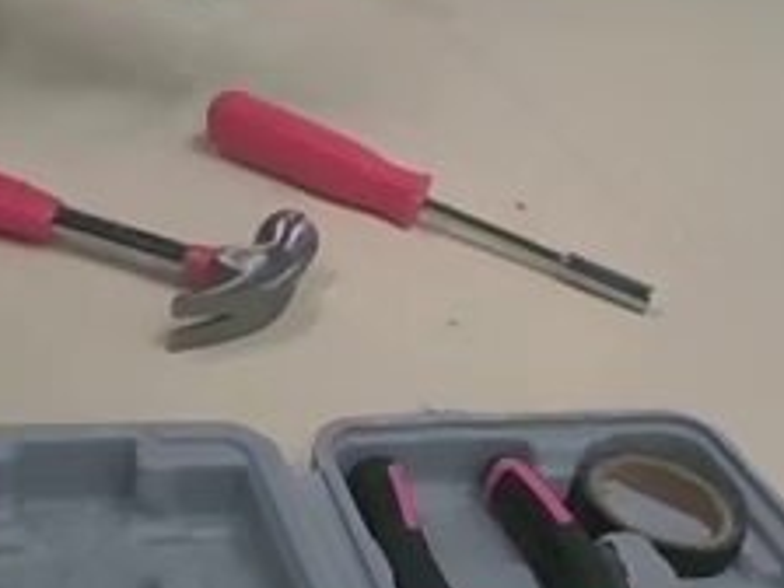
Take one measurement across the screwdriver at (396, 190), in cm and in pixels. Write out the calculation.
True span ≈ 17.1 cm
Endpoints: (207, 111), (649, 297)
Span in pixels = √((649 - 207)² + (297 - 111)²) = 480 px
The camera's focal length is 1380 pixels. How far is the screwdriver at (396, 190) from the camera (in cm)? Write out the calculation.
Distance from the camera = focal length × true span / span in pixels = 1380 × 17.1 / 480 = 49.2 cm
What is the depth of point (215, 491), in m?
0.318
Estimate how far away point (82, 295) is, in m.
0.408
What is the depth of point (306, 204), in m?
0.492
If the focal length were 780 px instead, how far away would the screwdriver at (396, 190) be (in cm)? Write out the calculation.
Distance from the camera = focal length × true span / span in pixels = 780 × 17.1 / 480 = 27.8 cm
